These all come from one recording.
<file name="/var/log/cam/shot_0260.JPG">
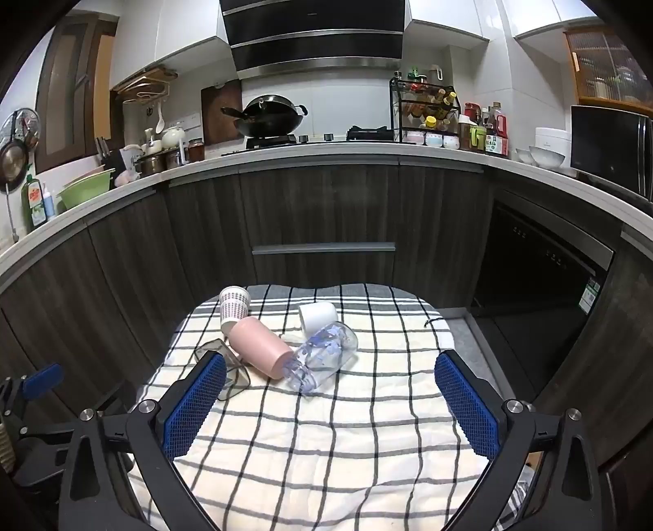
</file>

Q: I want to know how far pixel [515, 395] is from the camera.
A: 0.653 metres
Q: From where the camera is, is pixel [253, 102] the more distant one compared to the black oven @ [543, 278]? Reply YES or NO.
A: YES
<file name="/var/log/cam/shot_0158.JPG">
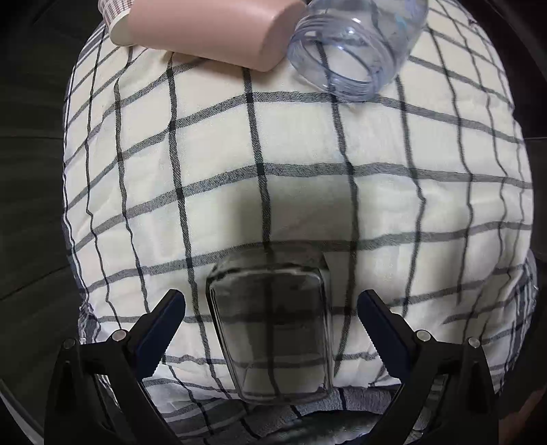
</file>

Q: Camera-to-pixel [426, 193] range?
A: 0.122 metres
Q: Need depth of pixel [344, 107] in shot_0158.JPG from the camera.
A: 0.119 metres
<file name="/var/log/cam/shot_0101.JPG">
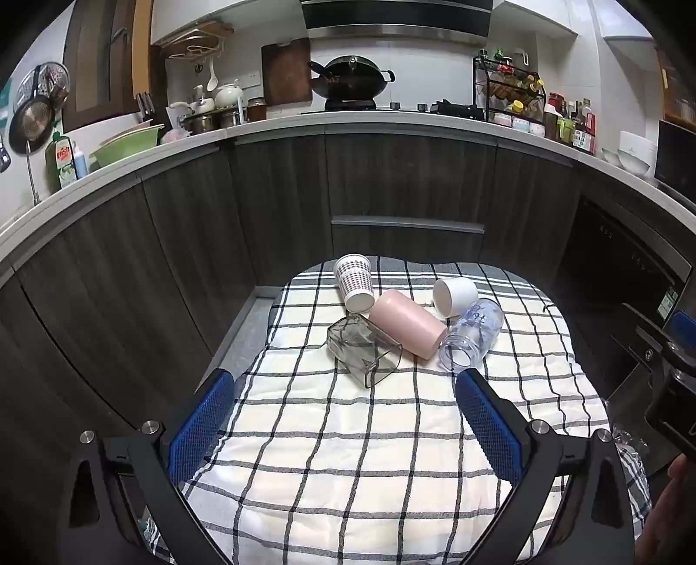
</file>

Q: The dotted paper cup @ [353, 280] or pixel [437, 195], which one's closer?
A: the dotted paper cup @ [353, 280]
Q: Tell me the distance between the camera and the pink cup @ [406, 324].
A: 0.379 metres
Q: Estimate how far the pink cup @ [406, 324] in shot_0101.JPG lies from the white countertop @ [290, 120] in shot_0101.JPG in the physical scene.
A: 0.778 metres
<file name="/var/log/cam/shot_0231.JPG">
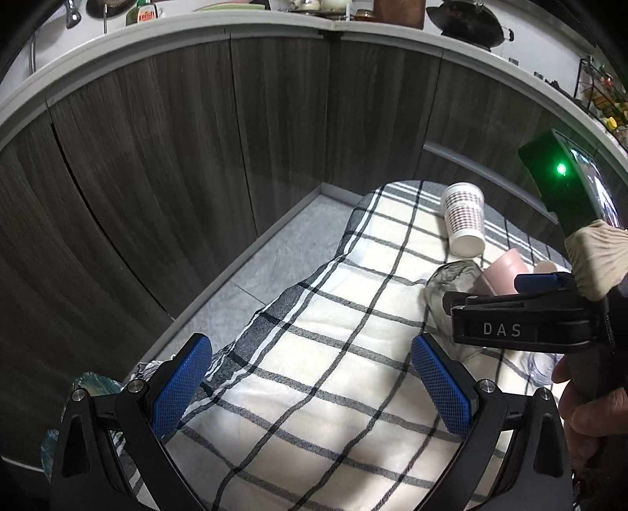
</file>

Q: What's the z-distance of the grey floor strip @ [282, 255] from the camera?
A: 0.929 metres
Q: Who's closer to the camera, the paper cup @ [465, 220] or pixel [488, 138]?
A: the paper cup @ [465, 220]
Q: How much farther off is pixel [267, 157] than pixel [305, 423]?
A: 0.504 metres
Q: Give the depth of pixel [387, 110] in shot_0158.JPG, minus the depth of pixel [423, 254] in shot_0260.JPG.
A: -0.895 metres
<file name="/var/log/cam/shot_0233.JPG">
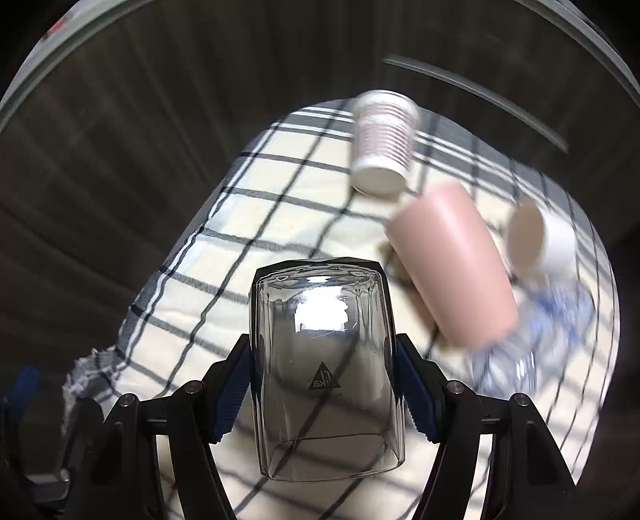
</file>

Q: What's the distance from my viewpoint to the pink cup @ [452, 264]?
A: 0.138 metres
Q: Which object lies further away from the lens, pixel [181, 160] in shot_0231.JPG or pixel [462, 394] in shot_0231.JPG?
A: pixel [181, 160] in shot_0231.JPG
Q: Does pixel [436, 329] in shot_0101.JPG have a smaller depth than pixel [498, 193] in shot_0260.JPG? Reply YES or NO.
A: YES
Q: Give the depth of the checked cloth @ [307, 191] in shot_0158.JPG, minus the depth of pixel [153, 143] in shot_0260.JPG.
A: -0.960 metres
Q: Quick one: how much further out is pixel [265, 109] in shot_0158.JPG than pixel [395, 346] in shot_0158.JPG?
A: 0.060 metres
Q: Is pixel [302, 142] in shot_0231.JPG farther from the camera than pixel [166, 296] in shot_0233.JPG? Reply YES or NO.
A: YES
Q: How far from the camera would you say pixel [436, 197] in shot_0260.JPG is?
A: 0.876 metres
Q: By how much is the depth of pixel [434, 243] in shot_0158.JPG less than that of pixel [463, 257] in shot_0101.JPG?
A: 0.876 metres
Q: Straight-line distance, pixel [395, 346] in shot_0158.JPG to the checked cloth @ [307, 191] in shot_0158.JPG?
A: 0.103 metres
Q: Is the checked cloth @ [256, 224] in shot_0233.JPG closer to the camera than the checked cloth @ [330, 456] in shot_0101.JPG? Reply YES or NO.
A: YES
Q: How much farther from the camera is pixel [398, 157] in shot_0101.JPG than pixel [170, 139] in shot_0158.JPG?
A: 0.675 metres
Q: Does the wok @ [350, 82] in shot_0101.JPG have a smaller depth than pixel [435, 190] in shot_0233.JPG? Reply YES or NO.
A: NO
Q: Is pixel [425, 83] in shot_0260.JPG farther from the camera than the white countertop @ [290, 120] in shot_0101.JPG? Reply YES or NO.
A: YES
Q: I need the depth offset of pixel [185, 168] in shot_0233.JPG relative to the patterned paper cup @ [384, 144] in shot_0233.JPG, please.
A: 0.394 metres
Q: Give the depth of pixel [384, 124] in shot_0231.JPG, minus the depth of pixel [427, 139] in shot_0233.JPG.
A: 0.471 metres
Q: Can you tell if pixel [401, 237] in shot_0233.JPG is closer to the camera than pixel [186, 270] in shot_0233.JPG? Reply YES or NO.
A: YES
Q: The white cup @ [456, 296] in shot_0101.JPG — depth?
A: 0.417 metres
